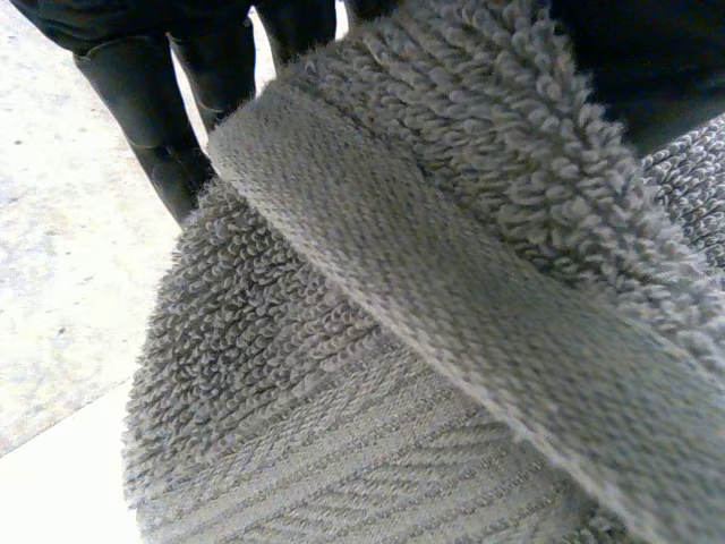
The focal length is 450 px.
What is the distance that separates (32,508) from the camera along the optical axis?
0.38 metres

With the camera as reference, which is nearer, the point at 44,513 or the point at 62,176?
the point at 44,513

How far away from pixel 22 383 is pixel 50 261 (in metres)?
0.15

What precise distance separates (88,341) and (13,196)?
19.3 cm

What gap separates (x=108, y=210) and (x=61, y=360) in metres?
0.20

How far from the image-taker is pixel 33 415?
0.54 metres

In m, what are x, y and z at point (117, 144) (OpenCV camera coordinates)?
(-0.319, -0.170, 0.571)

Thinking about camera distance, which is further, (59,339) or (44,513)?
(59,339)

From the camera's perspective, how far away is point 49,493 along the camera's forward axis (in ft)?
1.29

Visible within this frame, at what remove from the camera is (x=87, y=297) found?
0.56 m

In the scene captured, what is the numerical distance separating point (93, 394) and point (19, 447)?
3.59 inches

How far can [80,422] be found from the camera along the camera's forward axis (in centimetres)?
52.4

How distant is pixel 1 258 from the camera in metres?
0.51

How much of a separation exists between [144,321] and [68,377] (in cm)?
11.0

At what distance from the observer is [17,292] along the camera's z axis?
0.52m

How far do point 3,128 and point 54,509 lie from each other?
0.42 m

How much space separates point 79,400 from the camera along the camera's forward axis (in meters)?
0.56

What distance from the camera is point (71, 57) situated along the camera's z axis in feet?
1.76

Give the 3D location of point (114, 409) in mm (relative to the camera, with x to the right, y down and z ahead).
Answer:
(-290, 156, 515)

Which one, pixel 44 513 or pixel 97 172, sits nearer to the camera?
pixel 44 513

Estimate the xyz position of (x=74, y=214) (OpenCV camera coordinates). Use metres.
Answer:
(-0.360, -0.076, 0.549)
